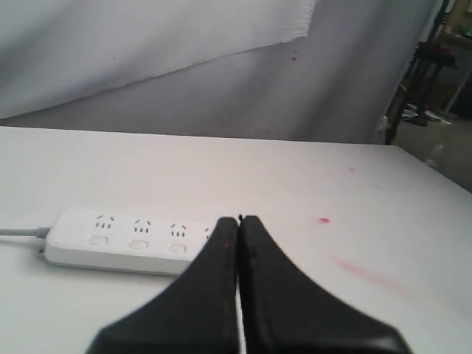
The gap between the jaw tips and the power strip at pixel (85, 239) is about 302 mm.
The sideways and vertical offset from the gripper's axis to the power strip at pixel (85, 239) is 154 mm to the left and 135 mm down.
